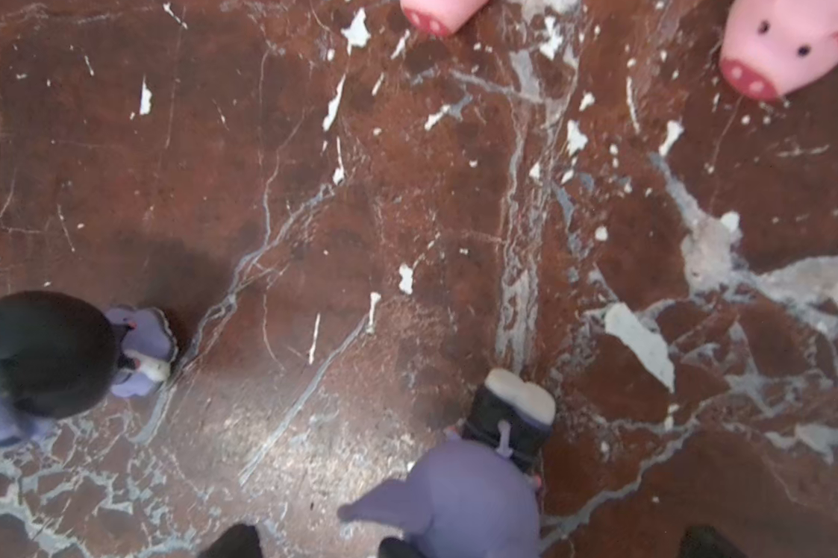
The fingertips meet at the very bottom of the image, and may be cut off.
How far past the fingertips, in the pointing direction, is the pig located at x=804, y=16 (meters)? 0.076 m
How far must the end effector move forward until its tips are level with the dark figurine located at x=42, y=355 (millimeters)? 43 mm
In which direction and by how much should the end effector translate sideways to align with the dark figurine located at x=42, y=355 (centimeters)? Left by 10.5 cm
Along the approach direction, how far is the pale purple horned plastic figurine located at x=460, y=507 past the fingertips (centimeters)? 2.2 cm
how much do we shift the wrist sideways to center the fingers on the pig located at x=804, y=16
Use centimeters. Right by 8.7 cm
